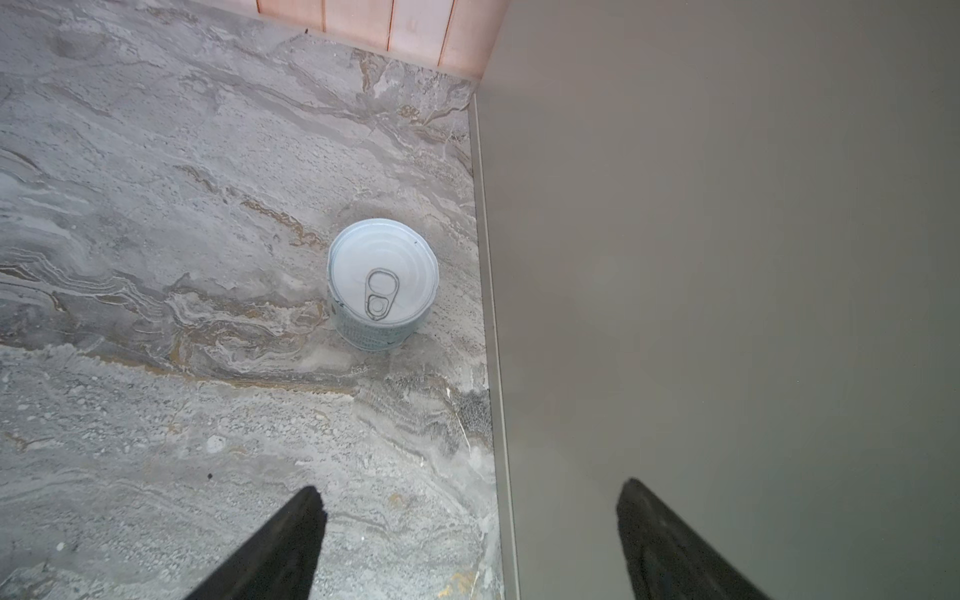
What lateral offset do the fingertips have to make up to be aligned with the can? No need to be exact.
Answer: left: 6cm
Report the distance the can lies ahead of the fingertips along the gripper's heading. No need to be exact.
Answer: 16cm
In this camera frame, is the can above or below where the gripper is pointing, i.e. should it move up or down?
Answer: up
